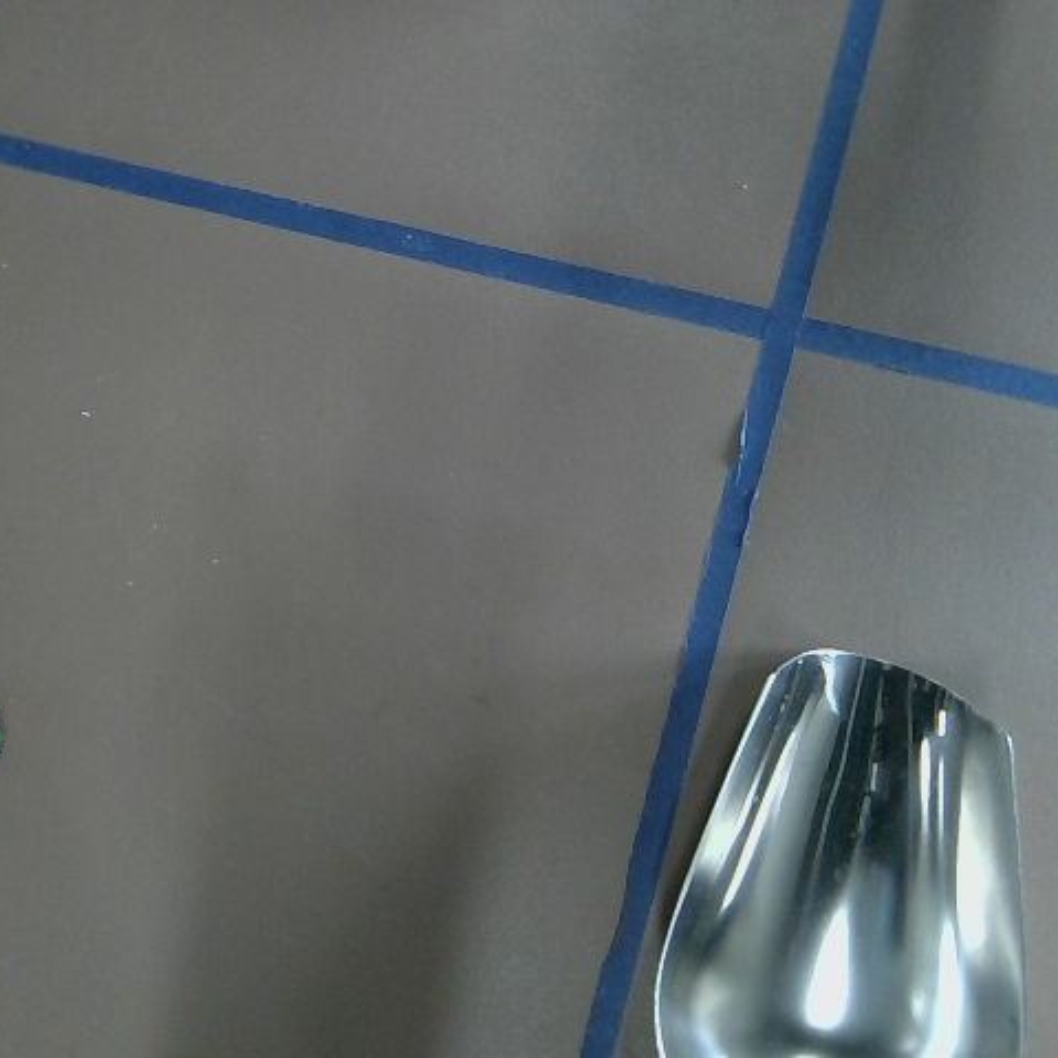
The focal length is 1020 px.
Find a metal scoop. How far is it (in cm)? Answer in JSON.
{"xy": [845, 926], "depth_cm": 29.2}
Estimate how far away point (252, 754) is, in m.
0.33
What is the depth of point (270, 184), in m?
0.34
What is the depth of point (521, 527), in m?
0.33
